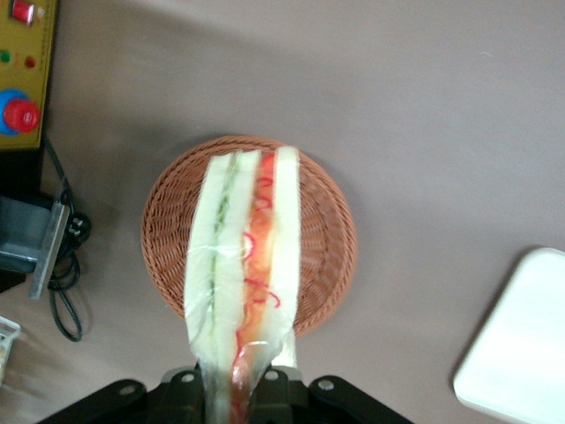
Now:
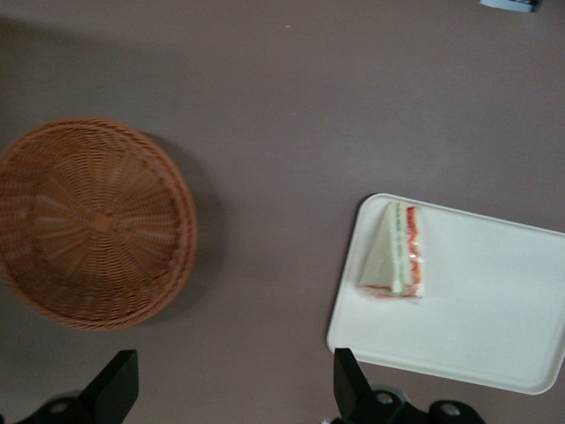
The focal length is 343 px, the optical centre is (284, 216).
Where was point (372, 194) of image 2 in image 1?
[538, 247]
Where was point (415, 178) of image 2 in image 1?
out of view
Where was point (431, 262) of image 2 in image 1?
out of view
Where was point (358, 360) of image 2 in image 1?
[480, 406]
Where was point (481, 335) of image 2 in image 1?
out of view
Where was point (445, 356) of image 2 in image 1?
out of view
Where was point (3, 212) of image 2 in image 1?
[157, 218]
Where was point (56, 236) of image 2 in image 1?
hidden
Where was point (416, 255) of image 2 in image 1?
out of view
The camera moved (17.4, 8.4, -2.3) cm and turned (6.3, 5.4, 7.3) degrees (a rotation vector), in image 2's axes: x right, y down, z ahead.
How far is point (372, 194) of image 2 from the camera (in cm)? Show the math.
In image 1: (538, 247)
Lens distortion: small
Corrected for the turn = (538, 247) rotated by (-6.3, -5.4, -7.3) degrees = (497, 253)
Disparity in x = 497 - 372 = 125 px
Pixels from centre = 497 - 284 = 213 px
Depth = (focal length * move right - pixels from centre * move ahead) / disparity = (343 * 17.4 - 213 * (-2.3)) / 125 = (5968.2 - (-489.9)) / 125 = 6458.1 / 125 = 51.7 cm
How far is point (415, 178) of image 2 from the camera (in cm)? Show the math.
In image 1: out of view, so can't triangulate
Depth ~ 51.0 cm
